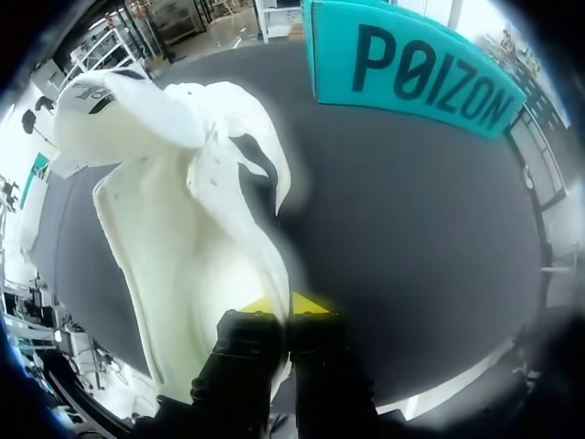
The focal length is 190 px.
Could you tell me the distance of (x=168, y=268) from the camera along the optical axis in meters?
0.160

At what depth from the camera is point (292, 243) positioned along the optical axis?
0.596 ft

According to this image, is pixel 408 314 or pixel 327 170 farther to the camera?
pixel 327 170

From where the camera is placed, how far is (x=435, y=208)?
6.88 inches

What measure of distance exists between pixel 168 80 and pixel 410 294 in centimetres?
67.0

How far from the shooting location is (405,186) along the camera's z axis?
187mm

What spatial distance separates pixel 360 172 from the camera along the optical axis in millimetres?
197

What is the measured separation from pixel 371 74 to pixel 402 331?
0.295 m

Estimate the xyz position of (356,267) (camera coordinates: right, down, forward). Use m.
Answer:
(0.065, 0.042, 0.168)

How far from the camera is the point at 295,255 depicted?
0.178 meters

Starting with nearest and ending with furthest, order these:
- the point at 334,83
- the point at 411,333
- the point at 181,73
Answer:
the point at 411,333, the point at 334,83, the point at 181,73

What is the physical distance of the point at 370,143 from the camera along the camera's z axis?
0.207 m

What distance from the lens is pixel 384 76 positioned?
170 mm

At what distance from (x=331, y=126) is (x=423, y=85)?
0.155 meters

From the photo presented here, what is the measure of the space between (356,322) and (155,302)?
0.681 feet

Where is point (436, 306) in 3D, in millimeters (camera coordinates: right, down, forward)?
(159, 90, 144)

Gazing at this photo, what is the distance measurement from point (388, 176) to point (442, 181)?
85 millimetres

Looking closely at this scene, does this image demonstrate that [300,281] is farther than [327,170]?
No

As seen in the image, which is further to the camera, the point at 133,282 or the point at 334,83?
the point at 334,83

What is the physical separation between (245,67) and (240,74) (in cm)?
3.4

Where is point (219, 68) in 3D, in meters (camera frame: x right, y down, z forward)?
(-0.150, -0.346, 0.313)

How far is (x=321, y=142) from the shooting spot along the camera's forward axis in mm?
214

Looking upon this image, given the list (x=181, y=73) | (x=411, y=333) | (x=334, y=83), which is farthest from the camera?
(x=181, y=73)
